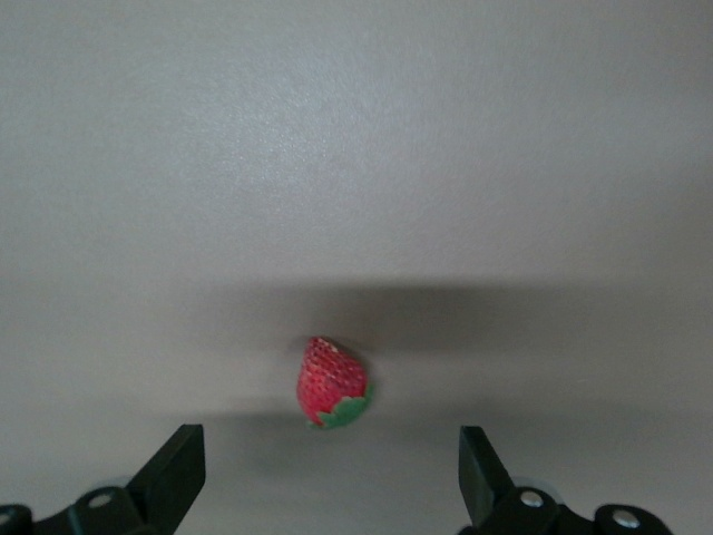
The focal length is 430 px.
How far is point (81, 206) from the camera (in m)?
0.18
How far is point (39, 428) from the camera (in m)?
0.20
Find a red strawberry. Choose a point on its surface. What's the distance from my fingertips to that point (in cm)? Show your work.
Where the fingertips would meet: at (332, 435), depth ≈ 16.4 cm
Red strawberry: at (332, 389), depth ≈ 17.0 cm
Ahead = object depth - fingertip depth = 17.0 - 16.4 = 0.6 cm
Right of the fingertips ≈ 0.0 cm
Down from the fingertips ≈ -1.6 cm
Distance = √(ahead² + right² + down²) = √(0.6² + 0.0² + (-1.6)²) = 1.7 cm
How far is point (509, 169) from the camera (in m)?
0.18
